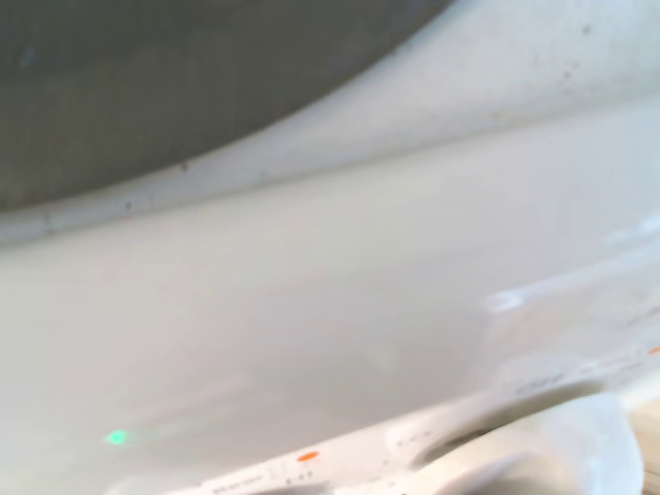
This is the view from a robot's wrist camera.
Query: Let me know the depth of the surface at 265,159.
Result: Maybe 0.081m.
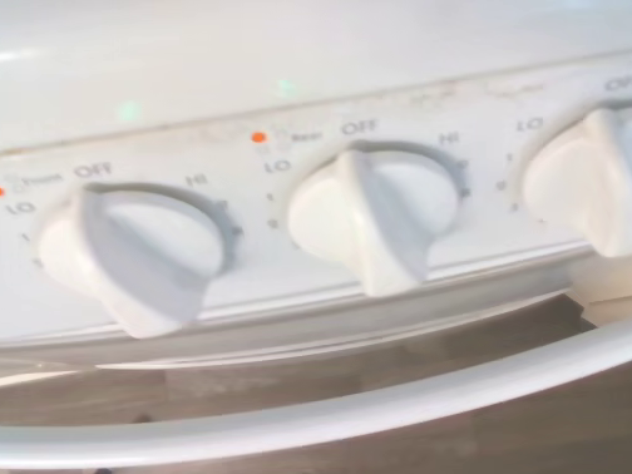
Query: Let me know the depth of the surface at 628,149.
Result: Maybe 0.193m.
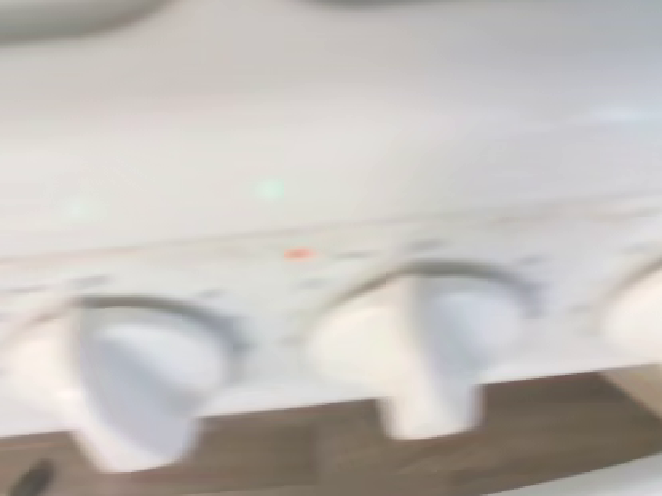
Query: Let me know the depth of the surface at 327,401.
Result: Maybe 0.264m.
